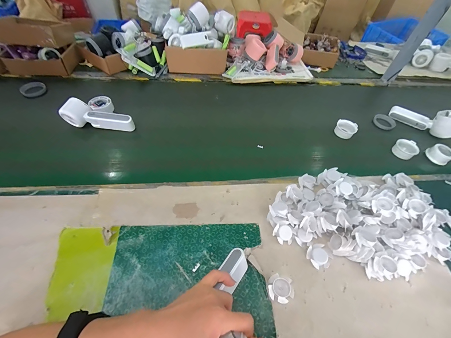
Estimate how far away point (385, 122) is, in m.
0.642
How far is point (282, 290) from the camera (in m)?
0.334
